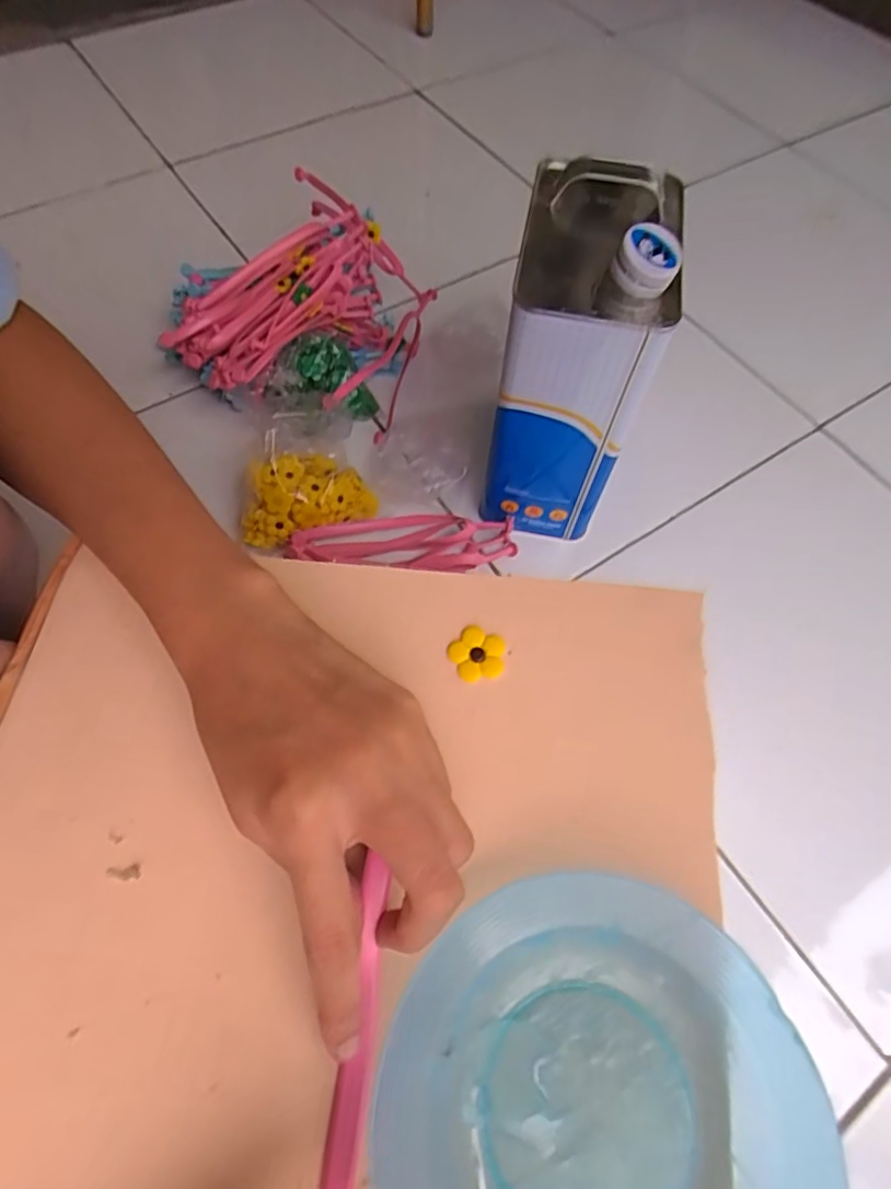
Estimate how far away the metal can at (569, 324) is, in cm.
49.6
